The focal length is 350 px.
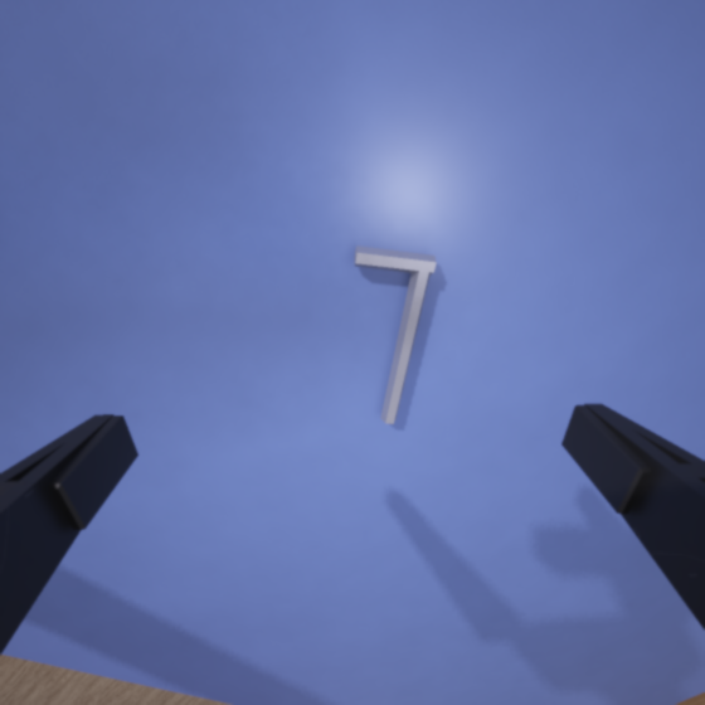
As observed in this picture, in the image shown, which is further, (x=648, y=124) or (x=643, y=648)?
(x=643, y=648)

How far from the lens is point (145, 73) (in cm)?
11.5

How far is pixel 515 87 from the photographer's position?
125 mm

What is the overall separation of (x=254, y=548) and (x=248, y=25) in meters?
0.266

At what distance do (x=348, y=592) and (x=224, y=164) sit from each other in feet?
0.946

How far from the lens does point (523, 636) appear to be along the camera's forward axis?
0.316 metres

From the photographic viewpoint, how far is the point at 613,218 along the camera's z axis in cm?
14.9

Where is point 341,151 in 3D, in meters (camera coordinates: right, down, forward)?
(-0.004, -0.075, 0.130)

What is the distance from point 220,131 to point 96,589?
297 millimetres

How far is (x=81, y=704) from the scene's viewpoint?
166.4cm

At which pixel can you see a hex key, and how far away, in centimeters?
(409, 312), 15.4 centimeters

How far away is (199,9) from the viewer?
10.9 centimetres

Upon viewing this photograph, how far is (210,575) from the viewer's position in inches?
9.45

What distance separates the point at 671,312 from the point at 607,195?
7.5cm

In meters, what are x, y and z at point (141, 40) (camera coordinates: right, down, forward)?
(-0.068, -0.100, 0.111)

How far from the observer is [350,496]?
215 millimetres

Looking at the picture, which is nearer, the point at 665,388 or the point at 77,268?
the point at 77,268

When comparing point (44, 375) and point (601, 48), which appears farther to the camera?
point (44, 375)
